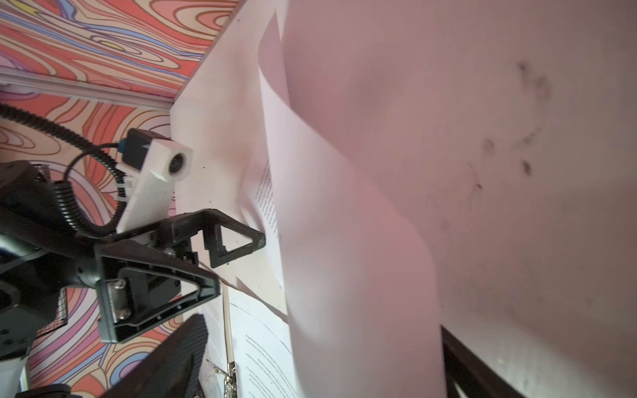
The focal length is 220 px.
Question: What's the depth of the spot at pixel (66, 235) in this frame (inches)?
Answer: 8.1 in

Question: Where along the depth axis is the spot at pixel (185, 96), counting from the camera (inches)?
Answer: 20.5 in

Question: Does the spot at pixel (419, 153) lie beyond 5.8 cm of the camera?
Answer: yes

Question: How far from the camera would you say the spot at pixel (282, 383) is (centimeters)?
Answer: 24.5 cm

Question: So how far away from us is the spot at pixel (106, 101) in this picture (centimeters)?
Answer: 64.4 cm

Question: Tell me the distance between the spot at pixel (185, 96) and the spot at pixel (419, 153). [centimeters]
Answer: 56.4 cm

